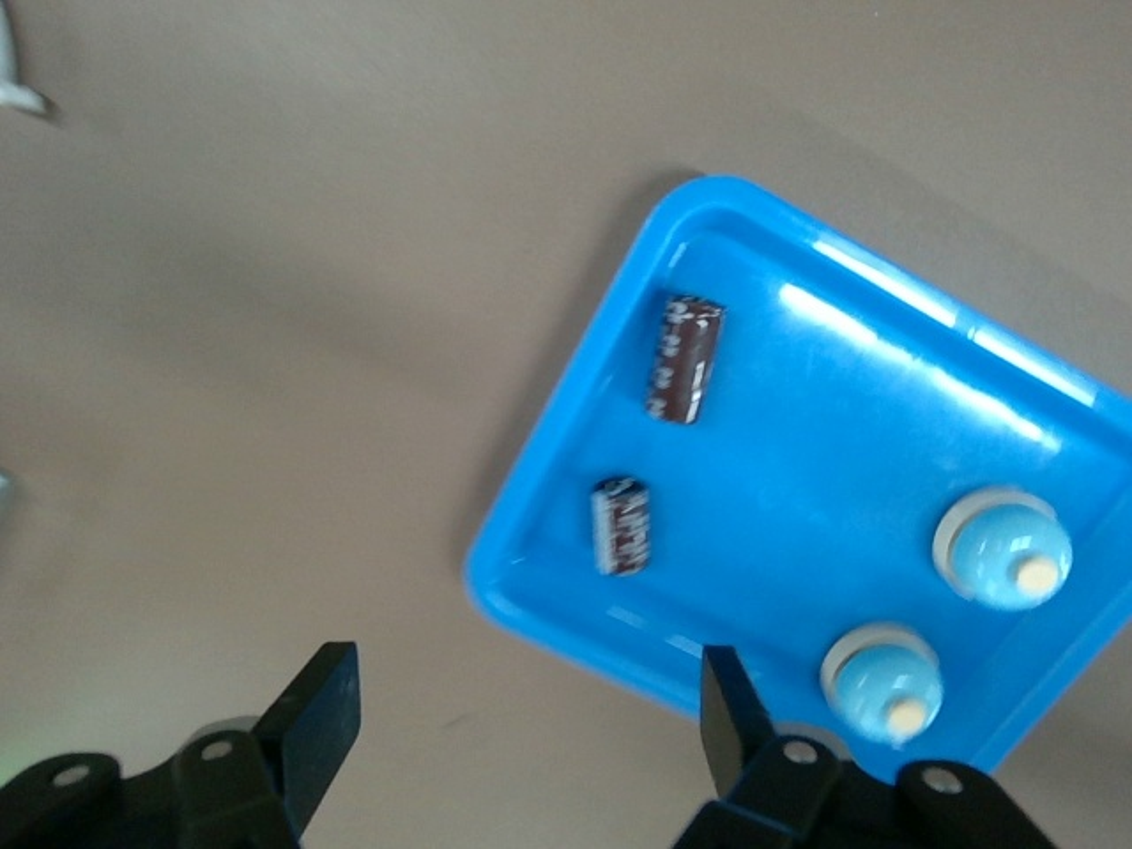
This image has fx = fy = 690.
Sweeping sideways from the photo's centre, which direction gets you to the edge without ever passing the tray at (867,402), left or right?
left

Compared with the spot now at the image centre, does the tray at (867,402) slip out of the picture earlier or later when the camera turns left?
earlier

